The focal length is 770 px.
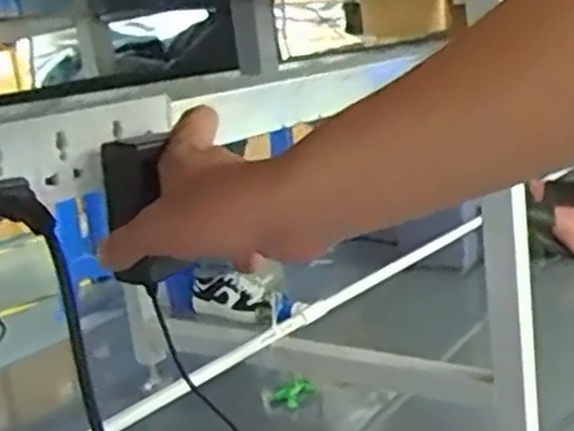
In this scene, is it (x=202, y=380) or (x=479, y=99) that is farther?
(x=202, y=380)

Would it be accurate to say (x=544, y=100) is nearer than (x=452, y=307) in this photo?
Yes

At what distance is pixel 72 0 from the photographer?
1006 mm

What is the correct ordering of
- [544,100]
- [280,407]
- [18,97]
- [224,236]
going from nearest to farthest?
[544,100]
[224,236]
[18,97]
[280,407]

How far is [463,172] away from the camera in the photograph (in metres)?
0.346

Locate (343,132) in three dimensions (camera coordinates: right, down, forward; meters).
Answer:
(0.026, -0.039, 0.360)

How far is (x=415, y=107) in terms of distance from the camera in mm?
350

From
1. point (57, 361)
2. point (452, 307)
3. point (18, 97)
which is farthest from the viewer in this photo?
point (57, 361)

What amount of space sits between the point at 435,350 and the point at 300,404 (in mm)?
565

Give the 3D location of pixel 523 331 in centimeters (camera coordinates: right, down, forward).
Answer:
(30.8, 15.1, 101.1)

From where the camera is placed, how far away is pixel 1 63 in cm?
271.9

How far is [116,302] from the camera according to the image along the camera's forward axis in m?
1.832

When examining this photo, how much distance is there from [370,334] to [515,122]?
1.442 metres

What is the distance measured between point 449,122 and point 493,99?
21 millimetres

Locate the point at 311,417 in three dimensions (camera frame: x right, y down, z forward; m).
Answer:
(0.042, 0.350, 1.336)

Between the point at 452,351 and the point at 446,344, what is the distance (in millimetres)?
21

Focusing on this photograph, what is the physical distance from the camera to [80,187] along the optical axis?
1.479ft

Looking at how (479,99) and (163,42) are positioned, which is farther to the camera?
(163,42)

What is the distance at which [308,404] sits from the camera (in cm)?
132.7

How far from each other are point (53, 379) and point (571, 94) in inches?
87.52

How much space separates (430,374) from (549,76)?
2.571 ft

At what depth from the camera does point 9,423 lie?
2.216m

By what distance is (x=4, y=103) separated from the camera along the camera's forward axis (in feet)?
3.385
